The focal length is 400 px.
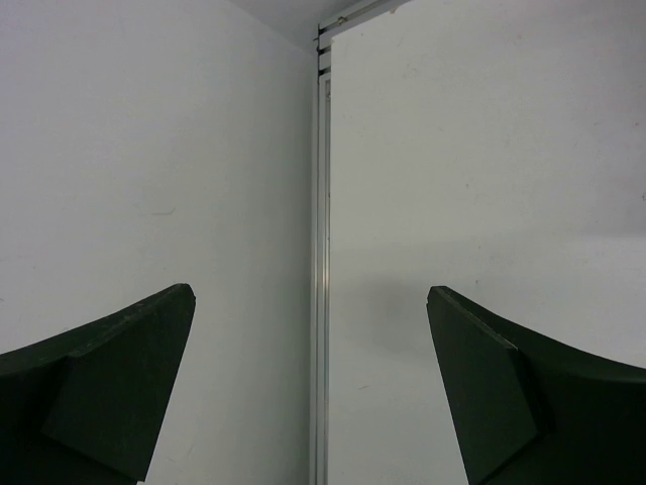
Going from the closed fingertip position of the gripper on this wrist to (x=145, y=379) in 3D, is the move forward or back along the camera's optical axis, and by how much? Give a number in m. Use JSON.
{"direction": "back", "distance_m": 0.038}

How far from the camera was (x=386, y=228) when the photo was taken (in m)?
0.430

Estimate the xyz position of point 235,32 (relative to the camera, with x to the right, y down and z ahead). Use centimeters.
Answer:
(-12.1, -28.8, 52.5)

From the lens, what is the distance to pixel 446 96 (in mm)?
395

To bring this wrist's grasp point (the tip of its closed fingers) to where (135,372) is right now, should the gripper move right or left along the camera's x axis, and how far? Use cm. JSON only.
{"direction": "left", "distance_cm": 4.5}

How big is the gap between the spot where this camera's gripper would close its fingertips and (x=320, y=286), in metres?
0.351

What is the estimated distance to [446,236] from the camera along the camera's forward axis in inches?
15.20

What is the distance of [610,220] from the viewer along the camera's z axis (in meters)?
0.302

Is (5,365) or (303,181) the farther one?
(303,181)

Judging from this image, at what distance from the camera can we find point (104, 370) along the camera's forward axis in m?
0.091

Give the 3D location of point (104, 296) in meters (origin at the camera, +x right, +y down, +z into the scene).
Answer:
(-0.223, 0.049, 0.395)

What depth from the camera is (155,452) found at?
430 millimetres

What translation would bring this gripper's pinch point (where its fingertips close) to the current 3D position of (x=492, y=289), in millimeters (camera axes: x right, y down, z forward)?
(156, 21, 205)

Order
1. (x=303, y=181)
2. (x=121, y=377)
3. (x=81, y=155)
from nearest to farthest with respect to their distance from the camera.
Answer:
(x=121, y=377), (x=81, y=155), (x=303, y=181)

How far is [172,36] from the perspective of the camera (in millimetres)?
457

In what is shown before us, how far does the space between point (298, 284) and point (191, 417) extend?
0.232 metres

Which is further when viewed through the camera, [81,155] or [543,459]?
[81,155]

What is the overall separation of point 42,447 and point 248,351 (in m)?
0.471

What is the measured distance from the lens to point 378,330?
42.9 cm

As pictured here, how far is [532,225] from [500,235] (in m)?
0.028

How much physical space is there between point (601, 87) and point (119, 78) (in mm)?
450

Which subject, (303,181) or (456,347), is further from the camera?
(303,181)

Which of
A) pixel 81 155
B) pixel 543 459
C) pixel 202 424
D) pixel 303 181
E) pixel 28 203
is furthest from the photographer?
pixel 303 181

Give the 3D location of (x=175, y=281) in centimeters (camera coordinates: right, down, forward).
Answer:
(-17.3, 3.9, 45.3)

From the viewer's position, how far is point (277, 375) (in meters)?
0.565

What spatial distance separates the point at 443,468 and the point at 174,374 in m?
0.335

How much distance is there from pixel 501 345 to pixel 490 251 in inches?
11.49
